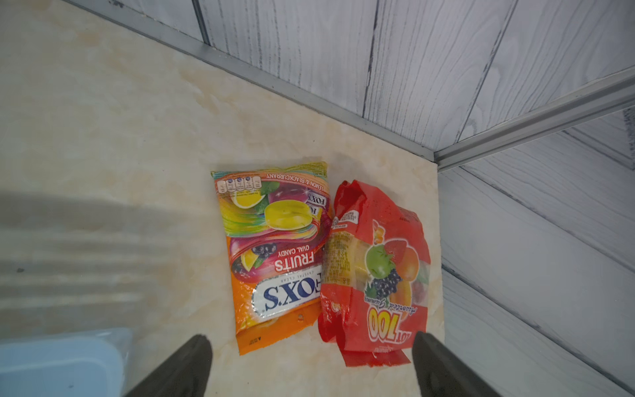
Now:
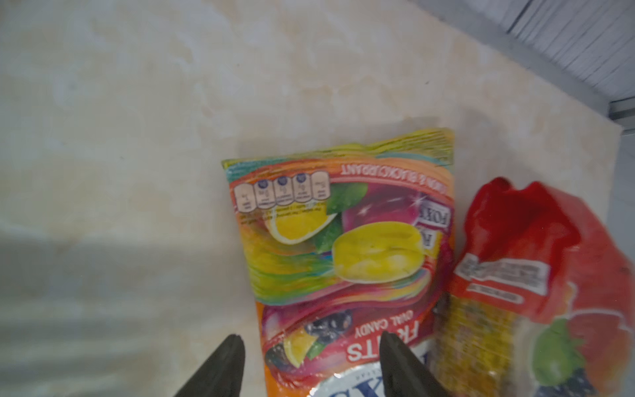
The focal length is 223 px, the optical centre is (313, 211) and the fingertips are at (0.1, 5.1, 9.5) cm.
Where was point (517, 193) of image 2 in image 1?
[349, 186]
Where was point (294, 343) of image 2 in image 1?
[246, 257]
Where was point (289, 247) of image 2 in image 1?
[243, 209]
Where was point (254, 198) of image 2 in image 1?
[226, 187]
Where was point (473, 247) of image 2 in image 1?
[336, 214]
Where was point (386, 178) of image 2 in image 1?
[288, 180]
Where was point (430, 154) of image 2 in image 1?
[312, 171]
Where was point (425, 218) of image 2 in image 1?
[311, 200]
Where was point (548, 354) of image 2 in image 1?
[376, 262]
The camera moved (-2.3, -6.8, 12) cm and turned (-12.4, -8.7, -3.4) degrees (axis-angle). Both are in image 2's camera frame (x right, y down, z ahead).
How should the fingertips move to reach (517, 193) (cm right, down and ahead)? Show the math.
In image 1: (349, 186)
Lens distortion: small
With the camera's turn undone = (349, 186) rotated by (12.4, 8.7, 3.4) degrees = (391, 137)
Disparity in x = 391 - 517 = -126 px
Pixels from centre = 391 - 313 = 78 px
Depth = (focal length * move right - pixels from centre * move ahead) / disparity = (223 * (-2.3) - 78 * 12) / (-126) = (-512.9 - 936) / (-126) = -1448.9 / (-126) = 11.5 cm
Right of the camera = (x - centre x) * depth / focal length = (517 - 313) * 11.5 / 223 = 10.5 cm
Down from the camera = (y - centre y) * depth / focal length = (193 - 211) * 11.5 / 223 = -0.9 cm
Offset = (right, down, depth) - fingertips = (10.5, -0.9, 11.5) - (0.1, 5.1, 9.5) = (10.4, -6.0, 2.0) cm
If I closed now, would that point be between the fingertips? no
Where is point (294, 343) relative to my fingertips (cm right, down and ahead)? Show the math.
In image 1: (246, 257)
Lens distortion: small
With the camera's turn undone = (246, 257) rotated by (12.4, 8.7, 3.4) degrees = (281, 204)
Disparity in y = 204 - 343 = -139 px
Pixels from centre = 204 - 211 = -7 px
Depth = (focal length * move down - pixels from centre * move ahead) / disparity = (223 * (-6.8) - (-7) * 12) / (-139) = (-1516.4 - (-84)) / (-139) = -1432.4 / (-139) = 10.3 cm
Right of the camera: about -0.9 cm
Down from the camera: about 5.6 cm
Offset = (right, down, depth) - fingertips = (-0.9, 5.6, 10.3) - (0.1, 5.1, 9.5) = (-1.0, 0.5, 0.8) cm
If I closed now, would that point be between the fingertips? maybe
